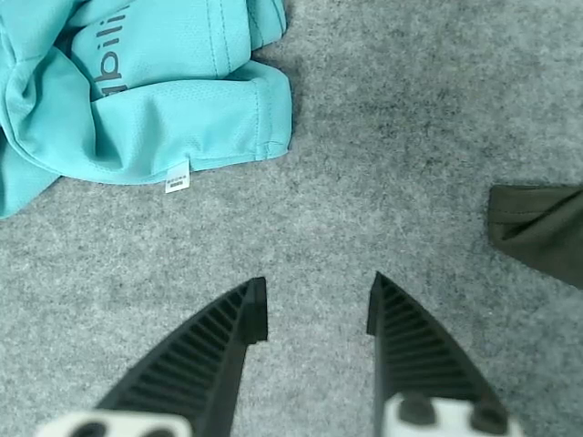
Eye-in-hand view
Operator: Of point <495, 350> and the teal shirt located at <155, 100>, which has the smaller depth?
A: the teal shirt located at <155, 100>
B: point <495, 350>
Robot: A
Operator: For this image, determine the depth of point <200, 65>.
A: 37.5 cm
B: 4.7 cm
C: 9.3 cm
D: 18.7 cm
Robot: D
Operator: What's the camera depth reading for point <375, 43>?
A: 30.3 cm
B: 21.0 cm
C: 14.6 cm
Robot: B
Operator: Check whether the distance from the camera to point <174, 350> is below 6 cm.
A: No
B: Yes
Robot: A
